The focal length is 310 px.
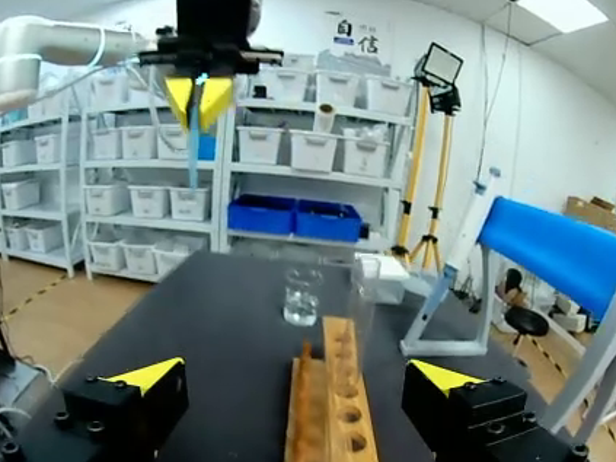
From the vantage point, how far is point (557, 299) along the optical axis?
210.4 cm

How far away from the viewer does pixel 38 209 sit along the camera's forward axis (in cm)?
202.0

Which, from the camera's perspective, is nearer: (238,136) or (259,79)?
(238,136)

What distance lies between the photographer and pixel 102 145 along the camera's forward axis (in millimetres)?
1876

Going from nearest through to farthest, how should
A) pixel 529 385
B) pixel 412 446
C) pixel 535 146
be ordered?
pixel 412 446
pixel 529 385
pixel 535 146

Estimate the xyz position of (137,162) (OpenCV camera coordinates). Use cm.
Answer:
(-115.8, -49.3, 184.5)

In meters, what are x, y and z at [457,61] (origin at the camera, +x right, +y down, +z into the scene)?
(0.917, -1.052, 1.517)

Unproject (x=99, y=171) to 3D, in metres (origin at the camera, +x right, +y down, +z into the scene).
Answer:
(-1.912, -0.598, 2.341)

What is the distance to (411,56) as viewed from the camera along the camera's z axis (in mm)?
2166

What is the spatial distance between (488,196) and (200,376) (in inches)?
17.54

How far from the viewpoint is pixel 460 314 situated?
59.5 centimetres

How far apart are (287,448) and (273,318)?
0.934 feet

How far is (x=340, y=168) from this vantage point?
1.937 metres

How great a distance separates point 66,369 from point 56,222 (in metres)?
1.878

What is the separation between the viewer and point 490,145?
2329 mm

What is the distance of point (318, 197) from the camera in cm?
247.1

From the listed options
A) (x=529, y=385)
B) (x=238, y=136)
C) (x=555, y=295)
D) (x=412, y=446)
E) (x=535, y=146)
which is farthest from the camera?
(x=535, y=146)

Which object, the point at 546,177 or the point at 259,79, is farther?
the point at 546,177

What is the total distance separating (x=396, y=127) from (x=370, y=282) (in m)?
2.029

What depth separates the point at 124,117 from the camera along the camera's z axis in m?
2.226

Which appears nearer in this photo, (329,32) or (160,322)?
(160,322)

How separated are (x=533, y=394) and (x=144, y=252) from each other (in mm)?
2255

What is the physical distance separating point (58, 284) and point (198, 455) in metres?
2.543
